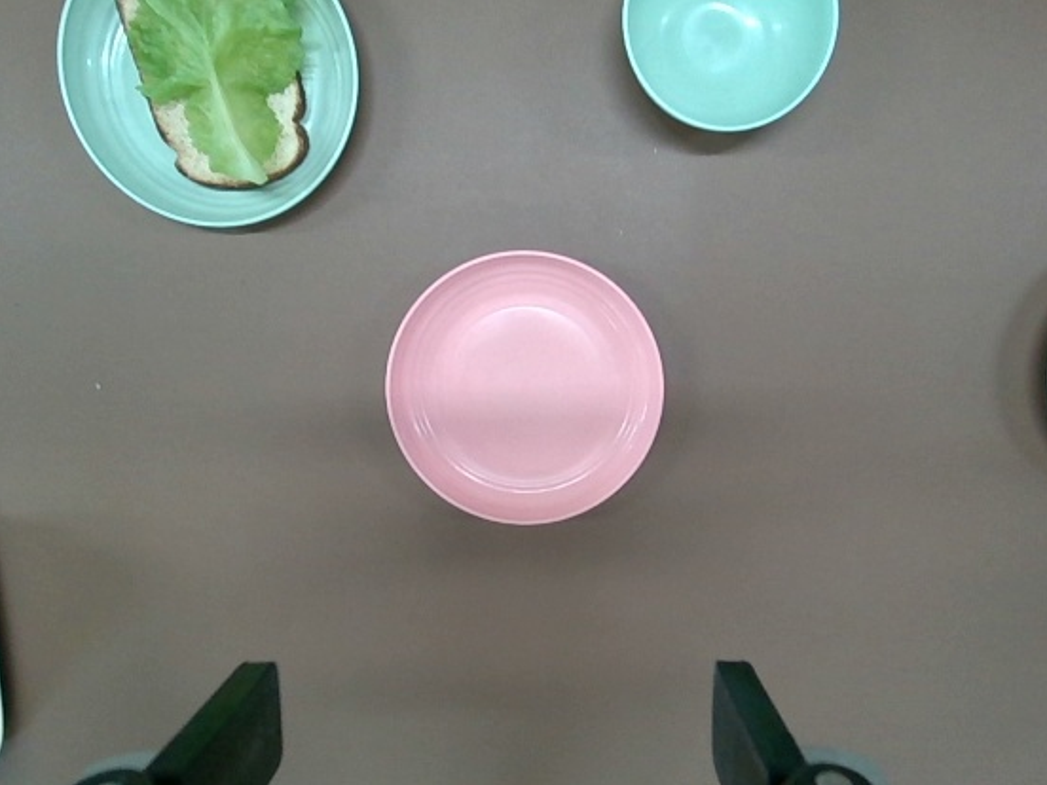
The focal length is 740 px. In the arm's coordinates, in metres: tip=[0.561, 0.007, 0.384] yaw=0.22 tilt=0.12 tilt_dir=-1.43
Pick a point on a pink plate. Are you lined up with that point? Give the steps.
Pink plate: at (526, 385)
Spot straight below the gripper: (535, 376)
Error right in the picture: about -0.007 m
Error up in the picture: about -0.007 m
Picture right, in the arm's axes = (cos(yaw), sin(yaw)) = (cos(0.22), sin(0.22)) = (0.976, 0.218)
Picture up, in the arm's axes = (-sin(yaw), cos(yaw)) = (-0.218, 0.976)
Move = error right * picture right + error up * picture up = -0.007 * (0.976, 0.218) + (-0.007) * (-0.218, 0.976) = (-0.005, -0.008) m
Goal = tip + move = (0.561, 0.007) + (-0.005, -0.008) = (0.556, -0.001) m
Length of the move = sqrt((-0.005)^2 + (-0.008)^2) = 0.009 m
Lined up (within 0.02 m)? 0.009 < 0.02, so yes
